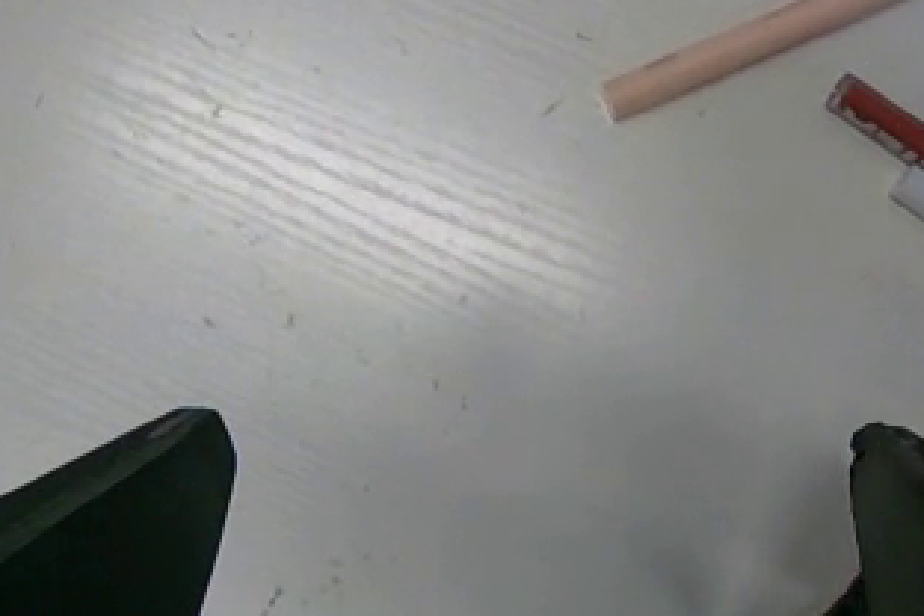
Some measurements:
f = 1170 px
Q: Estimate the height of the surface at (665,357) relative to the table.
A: Its height is 0.0 centimetres.
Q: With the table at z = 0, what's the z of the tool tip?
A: The tips are 23.6 centimetres up.
